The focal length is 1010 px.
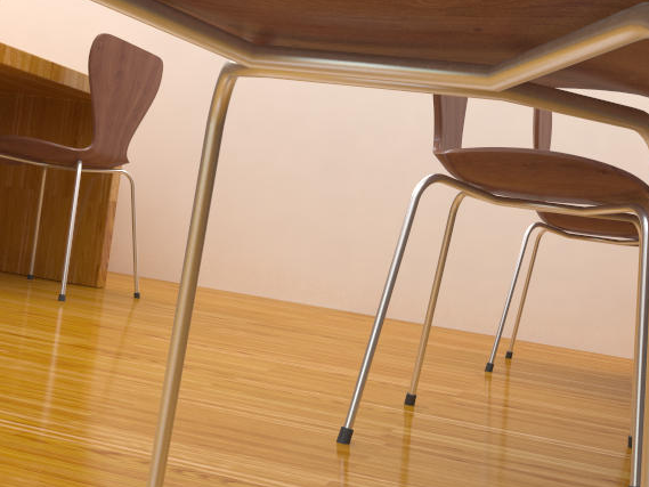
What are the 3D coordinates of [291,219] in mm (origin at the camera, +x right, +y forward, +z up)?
(-121, 3686, 87)

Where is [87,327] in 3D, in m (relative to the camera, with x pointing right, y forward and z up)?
(-0.49, 2.07, -0.17)

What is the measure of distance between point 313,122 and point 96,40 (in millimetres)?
1255

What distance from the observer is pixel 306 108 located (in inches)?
145

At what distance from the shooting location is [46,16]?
13.1 feet

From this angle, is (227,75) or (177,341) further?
(177,341)

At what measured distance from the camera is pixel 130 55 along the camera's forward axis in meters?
2.68

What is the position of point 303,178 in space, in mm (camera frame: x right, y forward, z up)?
(-75, 3678, 235)

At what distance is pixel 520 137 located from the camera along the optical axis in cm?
346

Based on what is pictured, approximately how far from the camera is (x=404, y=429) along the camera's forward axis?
4.75 feet

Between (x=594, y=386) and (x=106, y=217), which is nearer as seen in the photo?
(x=594, y=386)

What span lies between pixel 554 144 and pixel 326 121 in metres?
0.81

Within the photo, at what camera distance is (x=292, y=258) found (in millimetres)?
3682

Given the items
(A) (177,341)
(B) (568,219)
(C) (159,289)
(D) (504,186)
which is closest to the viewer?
(A) (177,341)

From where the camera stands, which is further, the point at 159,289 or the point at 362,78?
the point at 159,289

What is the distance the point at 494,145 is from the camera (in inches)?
137

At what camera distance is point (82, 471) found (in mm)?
969

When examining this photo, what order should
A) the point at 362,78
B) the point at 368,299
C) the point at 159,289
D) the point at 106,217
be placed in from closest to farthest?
the point at 362,78 → the point at 106,217 → the point at 159,289 → the point at 368,299

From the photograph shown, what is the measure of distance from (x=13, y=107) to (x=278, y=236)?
3.45 feet

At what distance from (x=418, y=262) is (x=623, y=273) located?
0.69 metres

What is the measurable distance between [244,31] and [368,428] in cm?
98

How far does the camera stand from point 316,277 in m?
3.65

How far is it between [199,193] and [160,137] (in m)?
3.22
